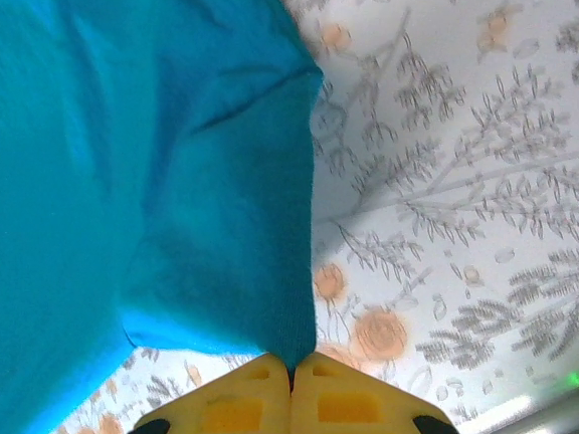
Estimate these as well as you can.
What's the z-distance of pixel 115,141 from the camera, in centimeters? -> About 28.6 cm.
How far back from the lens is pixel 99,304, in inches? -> About 11.7 in.
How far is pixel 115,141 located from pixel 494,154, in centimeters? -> About 24.7 cm.
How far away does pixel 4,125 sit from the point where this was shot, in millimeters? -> About 356 mm.
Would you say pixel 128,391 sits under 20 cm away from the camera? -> No.
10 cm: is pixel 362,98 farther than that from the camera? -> Yes.
